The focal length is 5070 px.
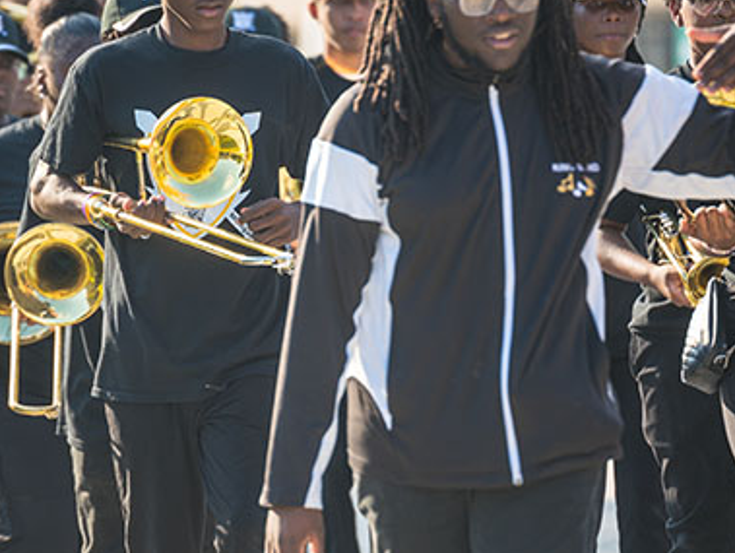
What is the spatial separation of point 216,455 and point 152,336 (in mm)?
327

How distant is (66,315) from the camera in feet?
42.9

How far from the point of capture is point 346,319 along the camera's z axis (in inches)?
380

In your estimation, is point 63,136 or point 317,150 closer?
point 317,150

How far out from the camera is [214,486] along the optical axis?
12.2m

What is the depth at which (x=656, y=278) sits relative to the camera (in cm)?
1237

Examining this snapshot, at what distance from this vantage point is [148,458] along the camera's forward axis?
12.3 m

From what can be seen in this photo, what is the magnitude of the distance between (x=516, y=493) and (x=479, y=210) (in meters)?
0.54

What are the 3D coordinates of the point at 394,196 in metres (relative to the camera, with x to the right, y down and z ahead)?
(0.05, -0.15, 9.57)

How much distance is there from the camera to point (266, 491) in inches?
380

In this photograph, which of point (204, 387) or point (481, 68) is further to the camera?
point (204, 387)

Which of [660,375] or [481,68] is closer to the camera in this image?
[481,68]

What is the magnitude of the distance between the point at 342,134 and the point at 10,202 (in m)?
4.75

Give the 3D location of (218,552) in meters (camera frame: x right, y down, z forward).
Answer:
(-0.37, 0.68, 12.44)

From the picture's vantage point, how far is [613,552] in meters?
19.7

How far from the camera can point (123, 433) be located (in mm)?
12273

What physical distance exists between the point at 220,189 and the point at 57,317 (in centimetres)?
102

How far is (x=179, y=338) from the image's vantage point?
1226 centimetres

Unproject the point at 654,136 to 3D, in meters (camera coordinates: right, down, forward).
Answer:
(0.57, -0.28, 9.99)

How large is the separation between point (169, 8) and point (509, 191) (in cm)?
308

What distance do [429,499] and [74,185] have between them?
118 inches
